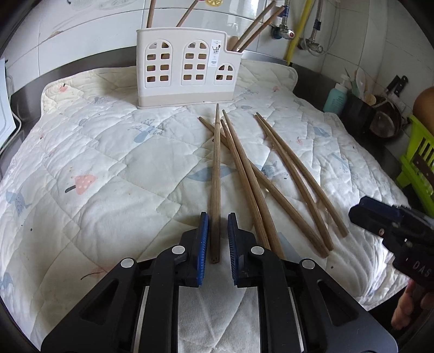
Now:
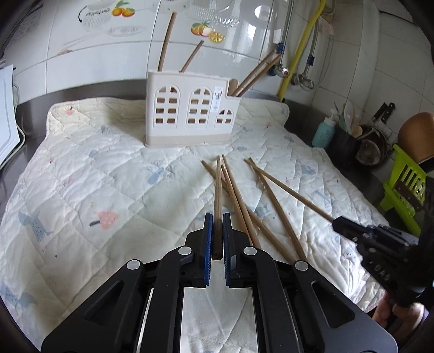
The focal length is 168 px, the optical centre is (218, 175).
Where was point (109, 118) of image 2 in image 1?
[103, 88]
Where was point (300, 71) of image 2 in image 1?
[307, 35]
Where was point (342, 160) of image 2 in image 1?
[356, 129]
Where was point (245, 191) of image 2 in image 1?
[250, 148]
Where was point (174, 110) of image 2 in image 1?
[166, 67]
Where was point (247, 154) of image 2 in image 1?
[252, 112]
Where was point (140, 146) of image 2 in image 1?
[132, 109]
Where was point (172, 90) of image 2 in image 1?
[164, 46]
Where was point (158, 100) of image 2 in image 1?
[148, 57]
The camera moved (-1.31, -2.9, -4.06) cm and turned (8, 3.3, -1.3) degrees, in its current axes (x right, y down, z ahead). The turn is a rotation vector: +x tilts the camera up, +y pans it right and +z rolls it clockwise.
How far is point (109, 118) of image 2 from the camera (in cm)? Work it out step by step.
Same point in image 1: (103, 88)
Lens distortion: too large to triangulate
Estimated depth ≈ 34.9 cm
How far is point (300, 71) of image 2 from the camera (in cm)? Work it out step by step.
Same point in image 1: (307, 35)
Lens distortion: too large to triangulate
Estimated depth ≈ 47.5 cm
